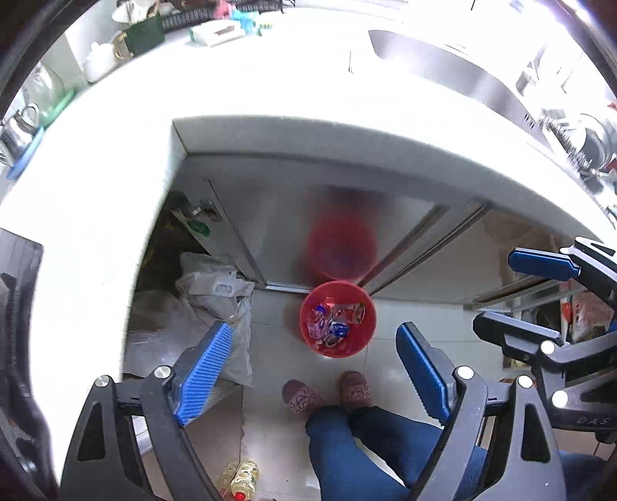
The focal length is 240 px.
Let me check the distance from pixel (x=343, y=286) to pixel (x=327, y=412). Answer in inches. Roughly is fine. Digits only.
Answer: 15
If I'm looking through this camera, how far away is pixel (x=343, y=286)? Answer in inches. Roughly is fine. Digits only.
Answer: 27
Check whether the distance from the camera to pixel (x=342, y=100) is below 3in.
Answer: No
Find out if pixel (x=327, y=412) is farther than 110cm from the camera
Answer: No
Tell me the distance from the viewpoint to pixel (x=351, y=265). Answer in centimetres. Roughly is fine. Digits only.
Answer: 52
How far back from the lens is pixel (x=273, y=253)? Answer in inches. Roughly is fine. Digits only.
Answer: 20
